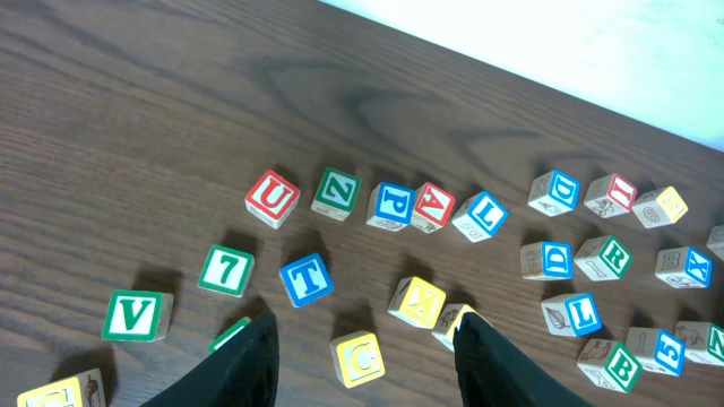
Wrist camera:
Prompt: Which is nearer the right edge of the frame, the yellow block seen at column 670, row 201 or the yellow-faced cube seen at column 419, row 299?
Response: The yellow block

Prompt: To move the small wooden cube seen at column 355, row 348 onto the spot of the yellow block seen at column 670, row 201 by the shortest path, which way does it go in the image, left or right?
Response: Right

